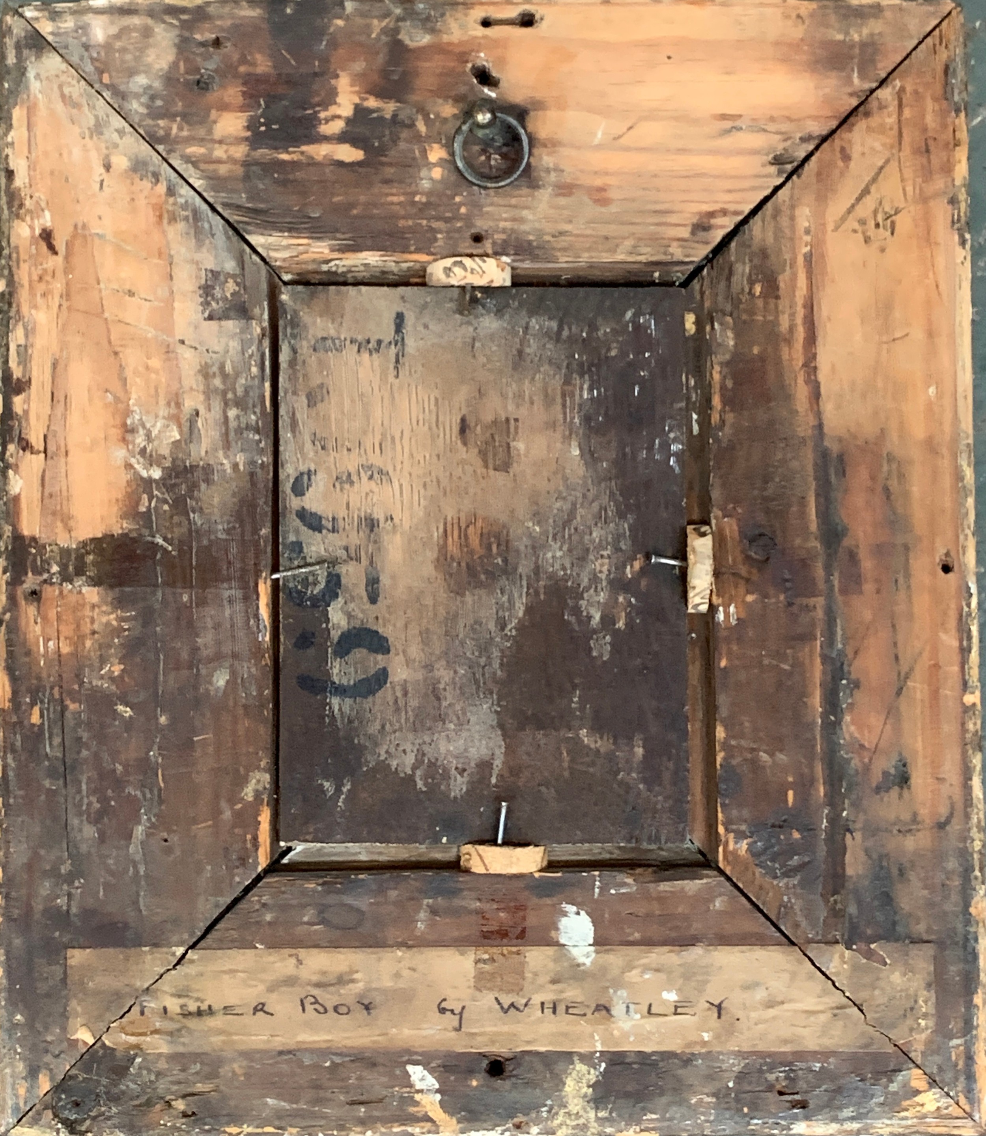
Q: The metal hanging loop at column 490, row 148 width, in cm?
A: Roughly 2.8cm
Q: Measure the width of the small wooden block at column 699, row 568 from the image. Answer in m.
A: Roughly 0.008m
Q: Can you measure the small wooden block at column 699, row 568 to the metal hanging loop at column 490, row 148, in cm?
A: Roughly 16.8cm
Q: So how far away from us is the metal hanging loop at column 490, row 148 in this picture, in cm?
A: Roughly 39.8cm
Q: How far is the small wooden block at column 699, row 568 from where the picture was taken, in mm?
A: Roughly 394mm
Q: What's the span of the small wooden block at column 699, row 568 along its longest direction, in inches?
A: Roughly 1.2in
